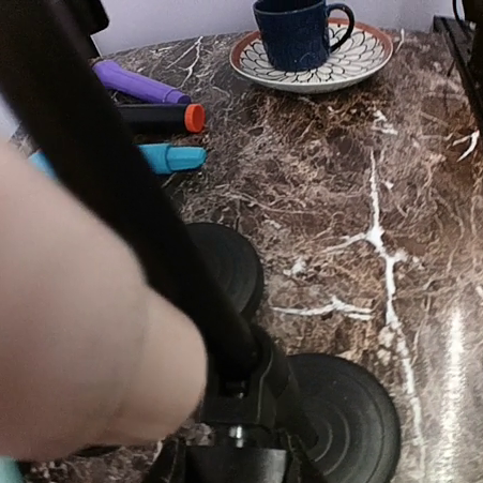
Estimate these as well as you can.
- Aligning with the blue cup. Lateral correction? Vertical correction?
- 7.4 centimeters right, 18.3 centimeters up
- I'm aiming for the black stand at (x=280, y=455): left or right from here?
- right
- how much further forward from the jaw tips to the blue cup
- 37.0 centimeters
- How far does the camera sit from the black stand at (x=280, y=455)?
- 7.4 centimeters
